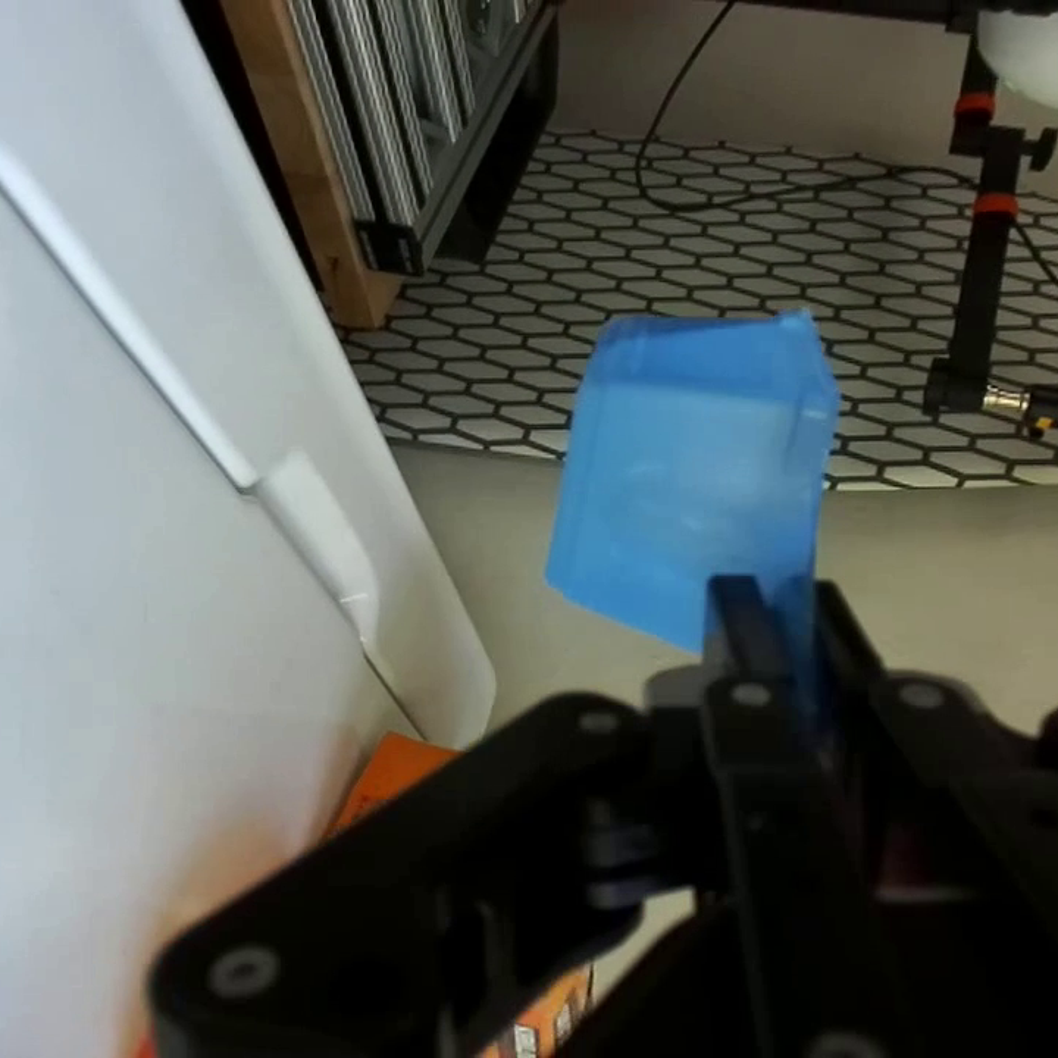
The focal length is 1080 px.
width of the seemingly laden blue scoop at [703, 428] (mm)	44
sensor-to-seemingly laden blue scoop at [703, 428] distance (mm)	174
